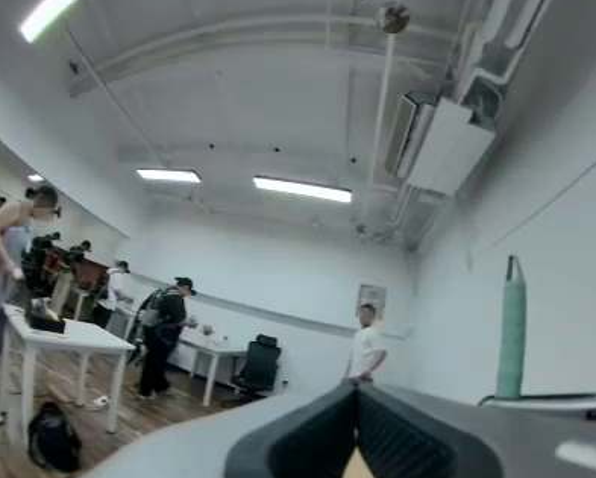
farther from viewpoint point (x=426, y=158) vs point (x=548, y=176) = point (x=426, y=158)
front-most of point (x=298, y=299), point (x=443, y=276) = point (x=443, y=276)
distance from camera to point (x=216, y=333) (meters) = 3.80
